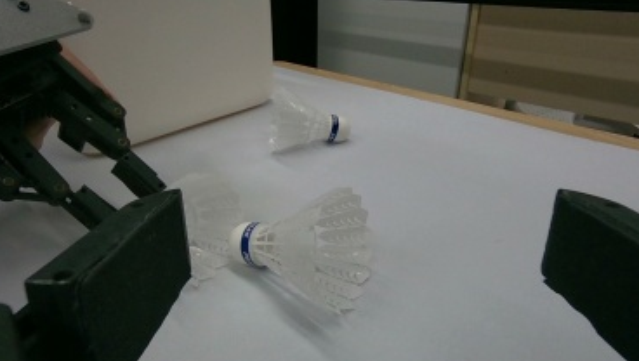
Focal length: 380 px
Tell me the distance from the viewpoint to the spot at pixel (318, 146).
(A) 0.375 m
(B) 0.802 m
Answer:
(A)
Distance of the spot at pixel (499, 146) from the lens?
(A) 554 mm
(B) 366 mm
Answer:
(B)
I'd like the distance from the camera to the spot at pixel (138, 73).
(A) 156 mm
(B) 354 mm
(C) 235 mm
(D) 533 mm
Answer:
(B)
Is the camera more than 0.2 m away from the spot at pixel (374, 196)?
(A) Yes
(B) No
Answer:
(A)
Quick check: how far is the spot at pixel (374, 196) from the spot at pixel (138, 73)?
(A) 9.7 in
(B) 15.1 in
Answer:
(A)
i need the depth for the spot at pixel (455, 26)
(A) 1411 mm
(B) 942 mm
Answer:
(A)
